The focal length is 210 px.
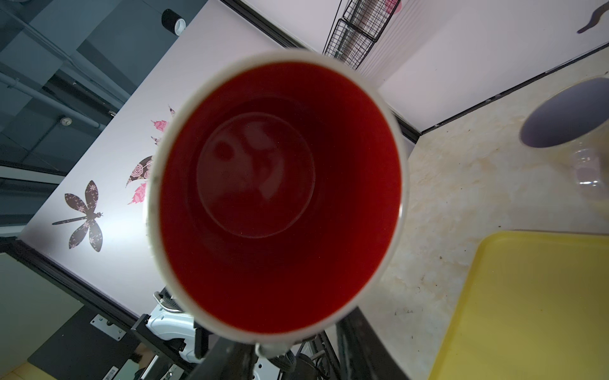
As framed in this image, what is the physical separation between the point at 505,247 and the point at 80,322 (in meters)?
1.15

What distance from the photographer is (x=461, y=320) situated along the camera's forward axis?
0.32 m

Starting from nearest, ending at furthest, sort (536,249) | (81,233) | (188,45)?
(536,249) < (81,233) < (188,45)

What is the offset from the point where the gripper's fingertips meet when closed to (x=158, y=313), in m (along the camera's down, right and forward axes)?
(0.183, -0.255, 0.304)

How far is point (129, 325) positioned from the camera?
2.120 ft

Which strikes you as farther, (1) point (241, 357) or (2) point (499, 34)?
(2) point (499, 34)

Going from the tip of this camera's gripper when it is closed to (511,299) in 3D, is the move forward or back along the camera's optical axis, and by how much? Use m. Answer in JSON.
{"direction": "forward", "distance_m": 0.185}

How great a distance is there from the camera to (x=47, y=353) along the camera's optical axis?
2.076ft

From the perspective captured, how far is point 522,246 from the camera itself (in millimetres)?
299

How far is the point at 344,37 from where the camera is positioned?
640 mm

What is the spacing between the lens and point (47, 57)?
1662 millimetres

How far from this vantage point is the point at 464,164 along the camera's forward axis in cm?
49.9

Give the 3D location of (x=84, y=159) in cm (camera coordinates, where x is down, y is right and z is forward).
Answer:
(-6.4, -69.1, 69.9)

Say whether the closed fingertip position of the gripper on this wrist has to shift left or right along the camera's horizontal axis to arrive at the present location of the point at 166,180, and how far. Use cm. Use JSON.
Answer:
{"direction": "left", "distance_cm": 3.2}

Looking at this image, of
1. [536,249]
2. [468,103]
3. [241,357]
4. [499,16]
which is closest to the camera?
[241,357]

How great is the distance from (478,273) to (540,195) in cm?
14.1

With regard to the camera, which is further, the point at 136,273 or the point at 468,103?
the point at 136,273

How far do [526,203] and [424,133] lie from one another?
1.701 feet

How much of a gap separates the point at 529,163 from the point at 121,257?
1.04 m

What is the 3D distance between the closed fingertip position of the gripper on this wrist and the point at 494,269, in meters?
0.38

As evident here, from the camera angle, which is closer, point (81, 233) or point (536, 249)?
point (536, 249)

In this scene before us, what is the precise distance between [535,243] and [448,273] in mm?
132

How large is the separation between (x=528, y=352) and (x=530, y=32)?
54.5 centimetres

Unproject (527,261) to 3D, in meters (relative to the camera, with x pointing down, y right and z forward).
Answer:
(0.102, 0.311, 0.285)

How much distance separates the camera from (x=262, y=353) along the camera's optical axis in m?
0.10

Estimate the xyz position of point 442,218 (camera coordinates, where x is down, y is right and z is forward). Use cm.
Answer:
(7.9, 32.2, 46.6)

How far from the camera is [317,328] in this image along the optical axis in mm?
61
